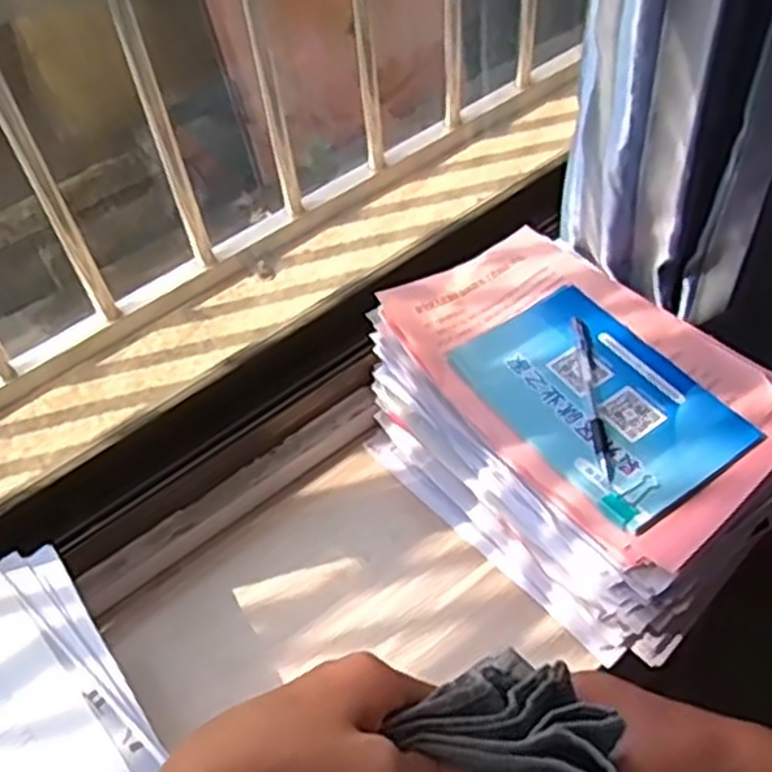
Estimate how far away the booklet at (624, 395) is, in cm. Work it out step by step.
Opposite edges: (510, 318), (700, 488)
True span: about 20.9 cm
Span in the image = sqrt((700 - 510)^2 + (488 - 318)^2) = 255 px
Focal length: about 850 px
Distance from the camera = focal length * true span / span in the image = 850 * 20.9 / 255 = 69.7 cm
